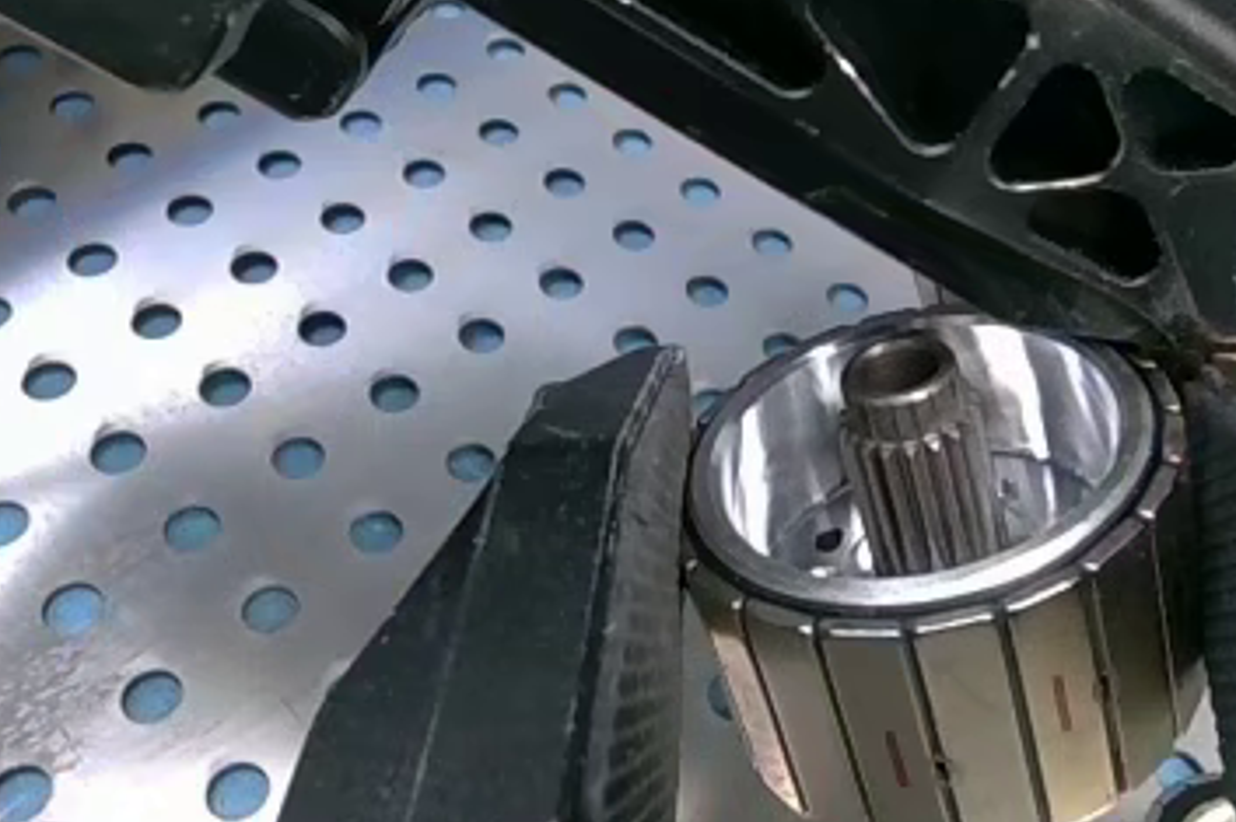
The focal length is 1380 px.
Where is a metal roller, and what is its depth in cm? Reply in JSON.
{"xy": [936, 519], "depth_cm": 8.6}
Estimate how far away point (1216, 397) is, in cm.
9.0
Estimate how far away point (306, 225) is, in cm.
19.4
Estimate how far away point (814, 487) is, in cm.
9.7
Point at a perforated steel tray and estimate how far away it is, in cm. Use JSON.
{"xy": [89, 397], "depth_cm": 16.9}
